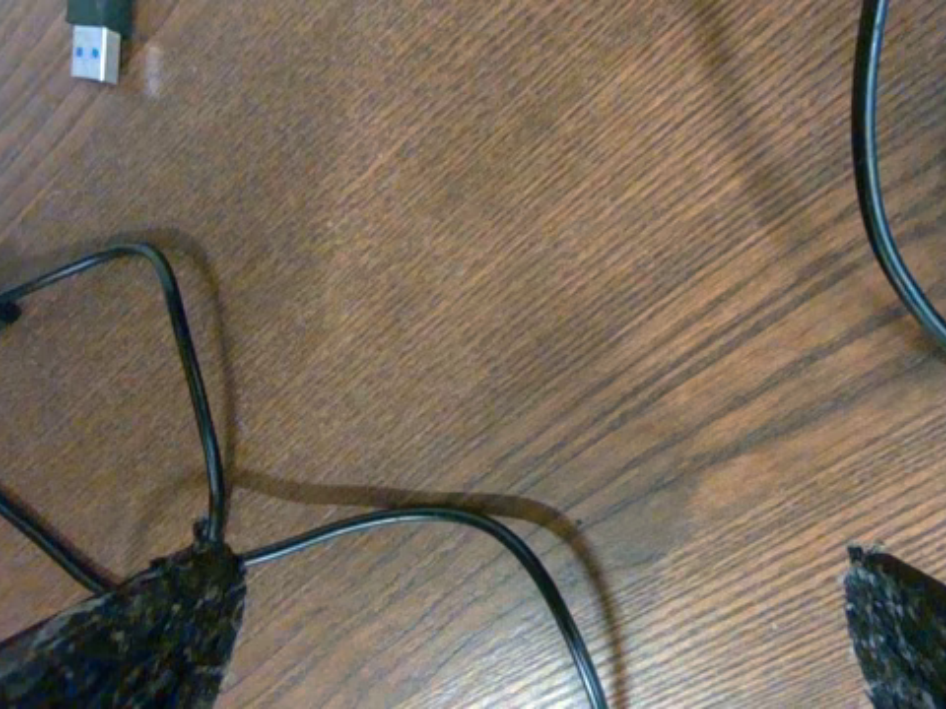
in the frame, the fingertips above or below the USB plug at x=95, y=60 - Below
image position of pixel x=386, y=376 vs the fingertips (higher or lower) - Higher
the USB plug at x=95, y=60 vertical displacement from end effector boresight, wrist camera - Up by 7 cm
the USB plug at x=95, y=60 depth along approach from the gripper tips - 11 cm
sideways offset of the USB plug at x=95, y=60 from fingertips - Left by 12 cm
